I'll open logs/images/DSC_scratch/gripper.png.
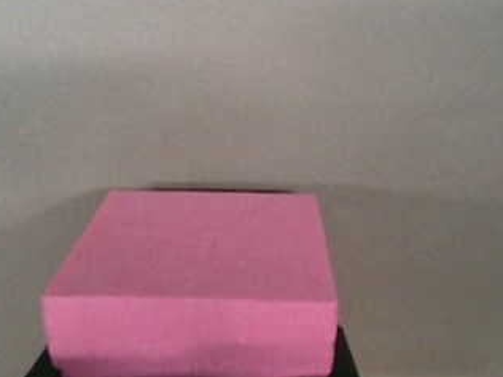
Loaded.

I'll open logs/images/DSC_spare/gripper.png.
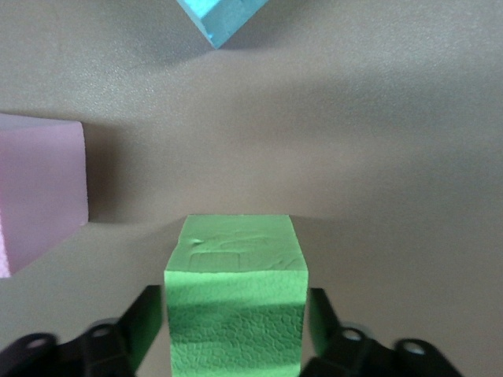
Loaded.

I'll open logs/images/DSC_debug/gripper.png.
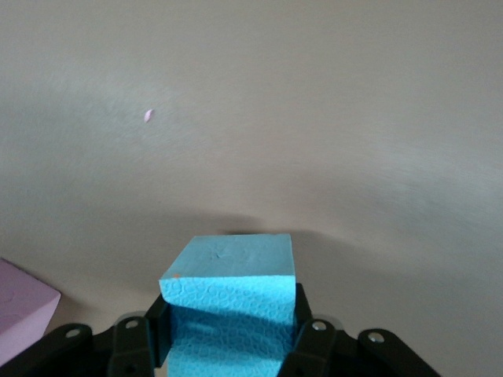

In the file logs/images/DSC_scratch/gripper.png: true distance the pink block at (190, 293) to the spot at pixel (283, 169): 70 mm.
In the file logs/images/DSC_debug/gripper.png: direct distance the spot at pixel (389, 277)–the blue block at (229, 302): 145 mm.
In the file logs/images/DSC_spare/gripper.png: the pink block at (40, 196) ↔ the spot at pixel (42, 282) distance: 90 mm.
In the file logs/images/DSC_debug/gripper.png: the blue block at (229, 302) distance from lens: 128 mm.
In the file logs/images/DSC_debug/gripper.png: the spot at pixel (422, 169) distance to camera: 211 mm.
